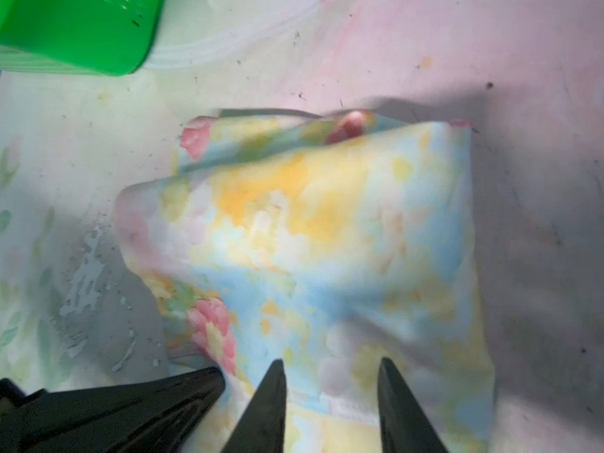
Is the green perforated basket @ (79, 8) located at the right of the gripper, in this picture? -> No
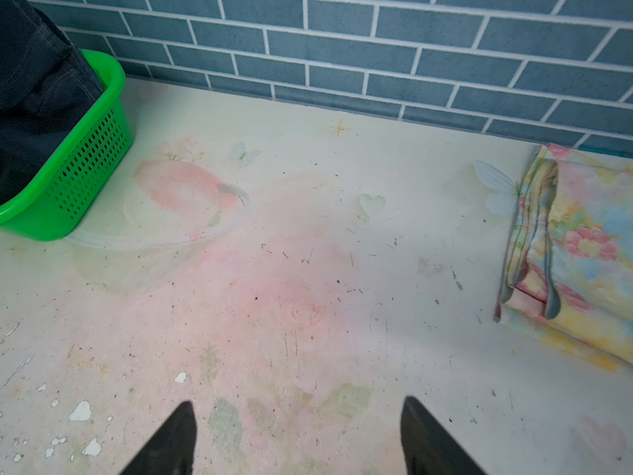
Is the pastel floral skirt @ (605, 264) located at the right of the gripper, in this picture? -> Yes
